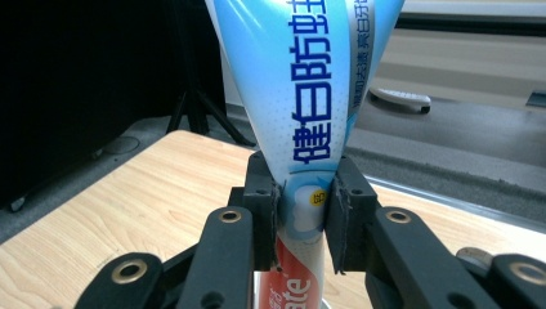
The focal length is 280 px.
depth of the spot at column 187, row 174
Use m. Around 0.471 m.
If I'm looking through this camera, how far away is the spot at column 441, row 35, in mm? Around 1120 mm.
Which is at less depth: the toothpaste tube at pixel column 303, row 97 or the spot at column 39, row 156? The toothpaste tube at pixel column 303, row 97.
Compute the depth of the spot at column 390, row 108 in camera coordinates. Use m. Around 1.852 m.
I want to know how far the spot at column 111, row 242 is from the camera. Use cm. Around 36.3 cm.
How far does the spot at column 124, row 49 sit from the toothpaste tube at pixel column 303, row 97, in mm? Around 1555 mm.
